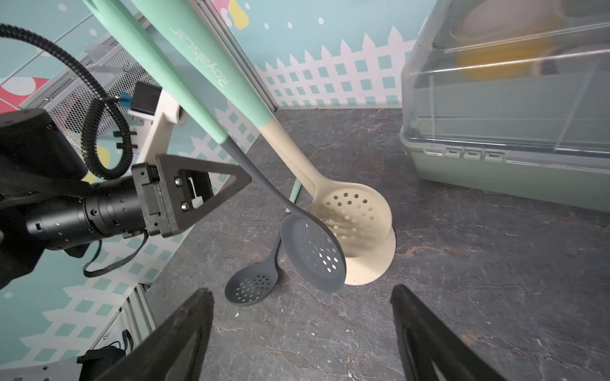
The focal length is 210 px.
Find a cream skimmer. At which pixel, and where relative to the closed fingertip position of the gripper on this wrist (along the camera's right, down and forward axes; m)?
(352,211), offset (0.066, -0.019, 0.175)

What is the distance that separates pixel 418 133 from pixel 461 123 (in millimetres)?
53

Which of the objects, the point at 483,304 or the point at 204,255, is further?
the point at 204,255

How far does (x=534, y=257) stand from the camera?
27.0cm

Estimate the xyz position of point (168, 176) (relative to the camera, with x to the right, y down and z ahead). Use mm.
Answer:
(-113, -7, 184)

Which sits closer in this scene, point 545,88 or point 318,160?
point 545,88

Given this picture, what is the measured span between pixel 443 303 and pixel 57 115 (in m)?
0.702

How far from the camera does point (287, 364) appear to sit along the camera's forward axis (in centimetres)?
34.1

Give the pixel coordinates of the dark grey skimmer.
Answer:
(314, 250)

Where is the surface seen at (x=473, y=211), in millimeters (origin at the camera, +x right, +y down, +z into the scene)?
(268, 40, 329)

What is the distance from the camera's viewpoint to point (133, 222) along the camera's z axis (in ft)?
0.720

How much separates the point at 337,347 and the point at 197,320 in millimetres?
312

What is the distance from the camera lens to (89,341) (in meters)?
0.600

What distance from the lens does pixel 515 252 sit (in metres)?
0.281

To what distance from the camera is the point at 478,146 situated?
261mm

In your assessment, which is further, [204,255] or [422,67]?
[204,255]

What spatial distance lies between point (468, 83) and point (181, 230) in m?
0.318

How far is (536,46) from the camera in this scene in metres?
0.185

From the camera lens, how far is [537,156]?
0.228 metres
